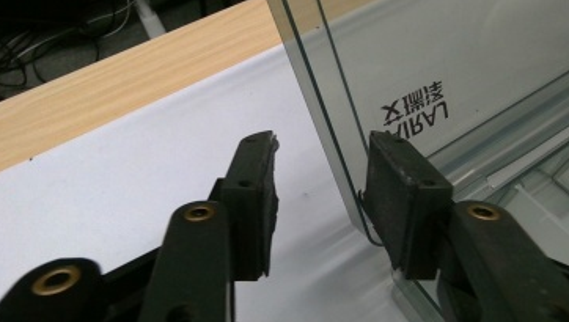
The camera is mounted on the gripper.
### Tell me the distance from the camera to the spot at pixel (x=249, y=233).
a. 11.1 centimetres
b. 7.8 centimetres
b

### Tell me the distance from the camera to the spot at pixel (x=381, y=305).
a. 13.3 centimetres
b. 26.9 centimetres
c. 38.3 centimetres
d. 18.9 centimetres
a

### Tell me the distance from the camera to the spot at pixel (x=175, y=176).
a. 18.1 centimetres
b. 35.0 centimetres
a

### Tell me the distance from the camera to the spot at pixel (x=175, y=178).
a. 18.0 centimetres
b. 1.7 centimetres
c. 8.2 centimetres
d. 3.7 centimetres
a

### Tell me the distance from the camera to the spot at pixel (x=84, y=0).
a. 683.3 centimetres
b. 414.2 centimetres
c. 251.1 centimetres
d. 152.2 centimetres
d

